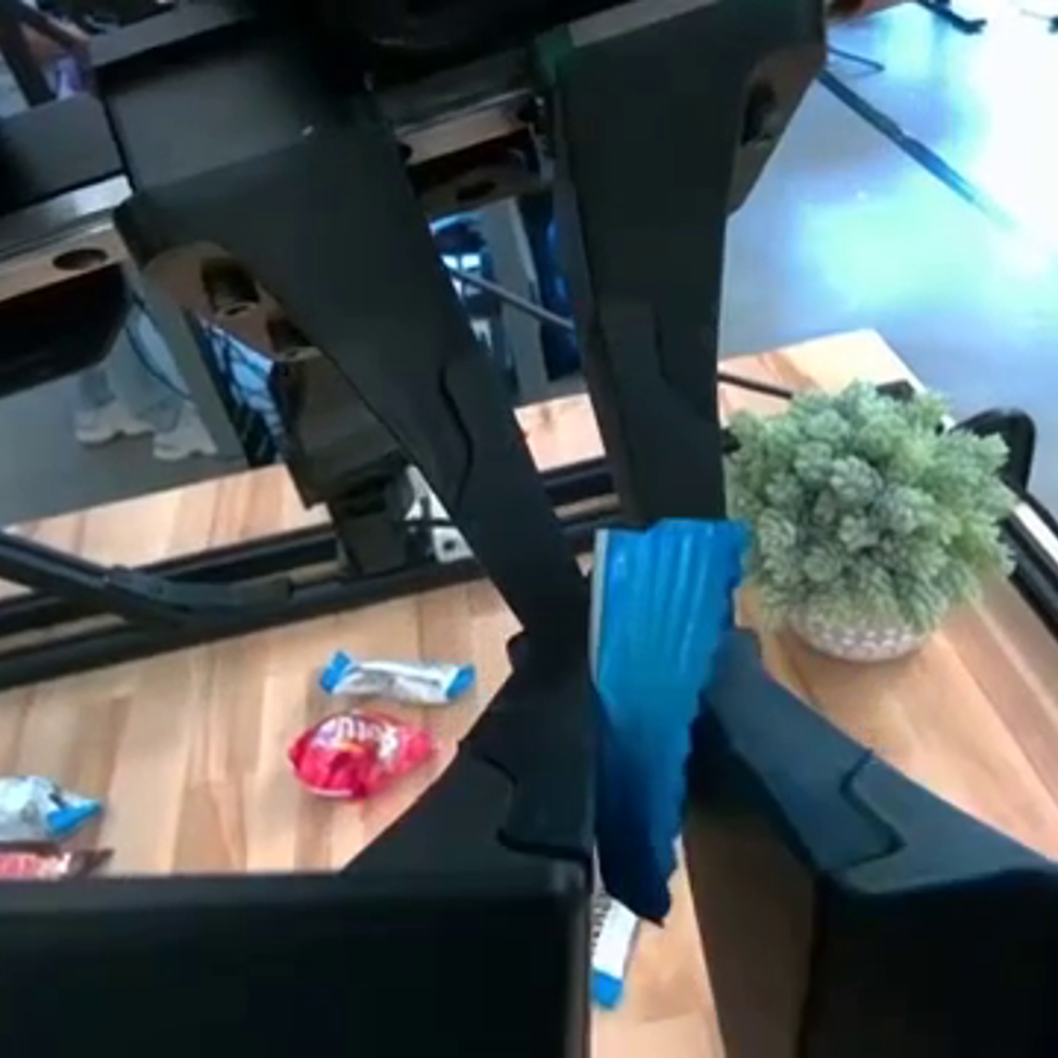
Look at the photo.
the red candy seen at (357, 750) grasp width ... 0.044 meters
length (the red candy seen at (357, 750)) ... 0.064 meters
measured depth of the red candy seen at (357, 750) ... 0.511 meters
